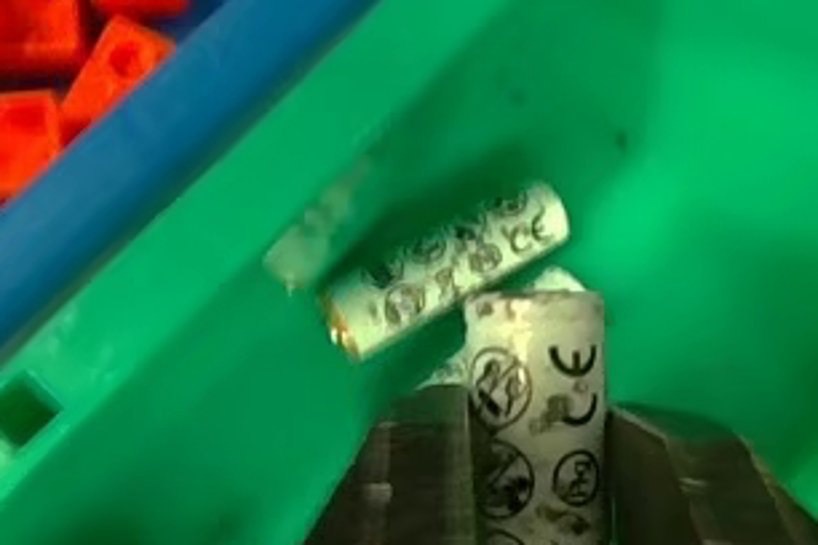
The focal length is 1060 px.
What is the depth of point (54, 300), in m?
0.12
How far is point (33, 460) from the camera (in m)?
0.11
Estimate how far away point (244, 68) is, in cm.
12.9
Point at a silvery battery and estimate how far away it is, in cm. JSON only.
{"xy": [471, 252], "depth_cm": 18.3}
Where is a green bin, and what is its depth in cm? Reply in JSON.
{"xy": [704, 17], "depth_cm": 14.9}
